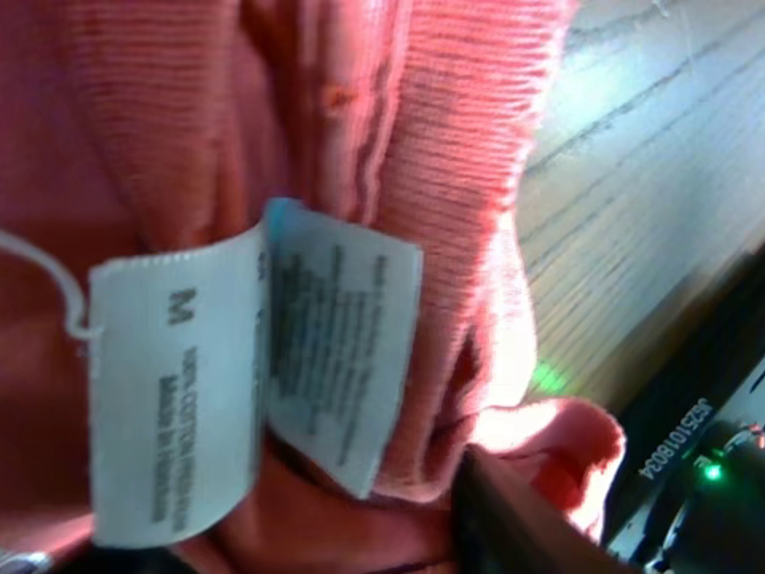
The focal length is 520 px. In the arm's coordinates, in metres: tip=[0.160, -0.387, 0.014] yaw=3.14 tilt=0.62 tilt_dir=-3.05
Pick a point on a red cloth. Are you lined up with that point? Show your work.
Red cloth: pixel (104, 125)
Going straight down, the gripper lands at: (334, 471)
Gap right in the image ~ -0.026 m
Gap up in the image ~ 0.061 m
Image right, in the arm's axes = (cos(yaw), sin(yaw)) = (cos(3.14), sin(3.14)) = (-1.000, 0.002)
Image up, in the arm's axes = (-sin(yaw), cos(yaw)) = (-0.002, -1.000)
Move = gap right * image right + gap up * image up = -0.026 * (-1.000, 0.002) + 0.061 * (-0.002, -1.000) = (0.026, -0.061) m
New position = tip + move = (0.160, -0.387) + (0.026, -0.061) = (0.186, -0.448) m
Length of the move = sqrt(0.026**2 + (-0.061)**2) = 0.066 m
Lined up (within 0.02 m)? 0.066 >= 0.02, so no
